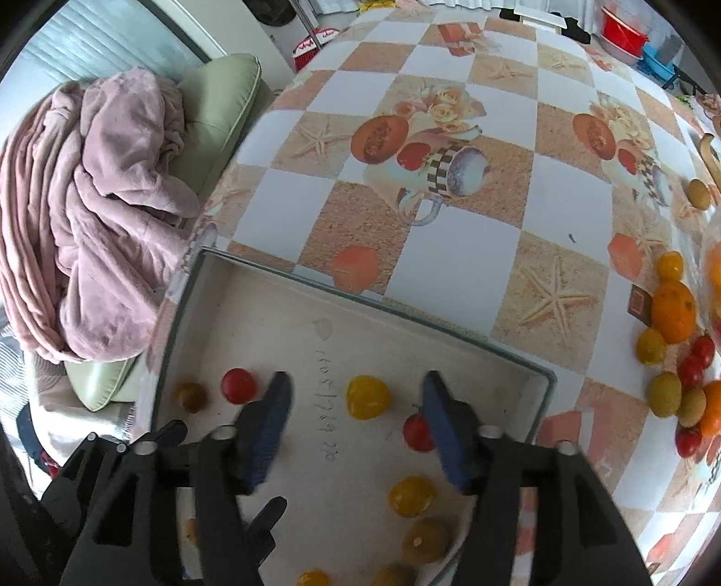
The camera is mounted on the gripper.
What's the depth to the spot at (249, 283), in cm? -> 18.2
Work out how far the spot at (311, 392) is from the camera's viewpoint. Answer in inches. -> 6.0
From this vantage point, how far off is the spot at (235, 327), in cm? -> 17.8
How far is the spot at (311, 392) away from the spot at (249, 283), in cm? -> 8.5
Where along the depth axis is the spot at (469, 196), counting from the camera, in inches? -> 6.2
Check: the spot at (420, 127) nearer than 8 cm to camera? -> no
